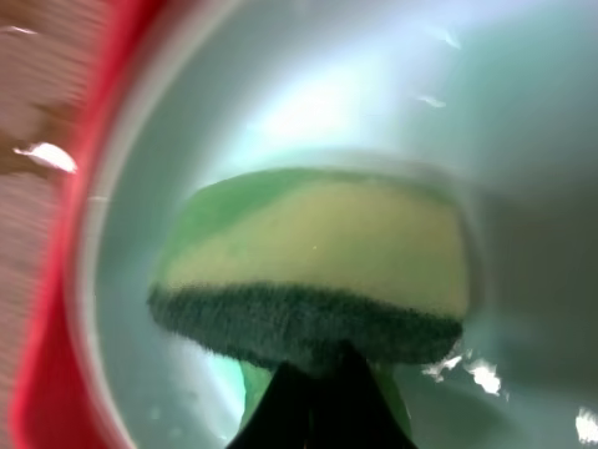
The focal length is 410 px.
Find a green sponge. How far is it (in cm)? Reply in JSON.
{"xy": [314, 260], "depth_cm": 8.6}
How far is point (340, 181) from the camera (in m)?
0.087
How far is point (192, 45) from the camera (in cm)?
7.6
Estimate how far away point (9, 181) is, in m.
0.095
